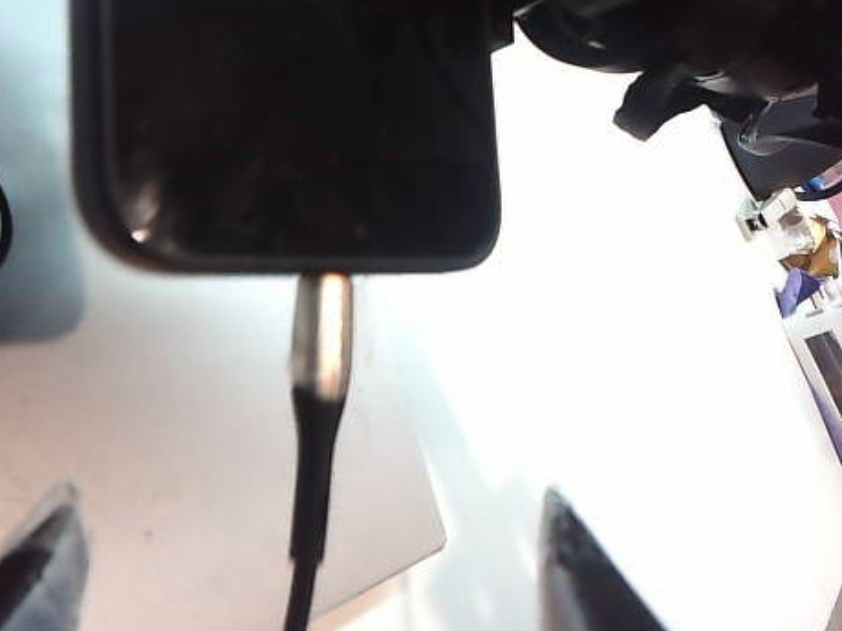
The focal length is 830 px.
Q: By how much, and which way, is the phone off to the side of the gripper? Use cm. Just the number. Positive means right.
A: -0.7
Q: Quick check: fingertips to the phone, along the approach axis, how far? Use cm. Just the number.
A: 6.0
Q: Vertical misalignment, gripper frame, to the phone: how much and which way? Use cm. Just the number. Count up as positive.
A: +4.0
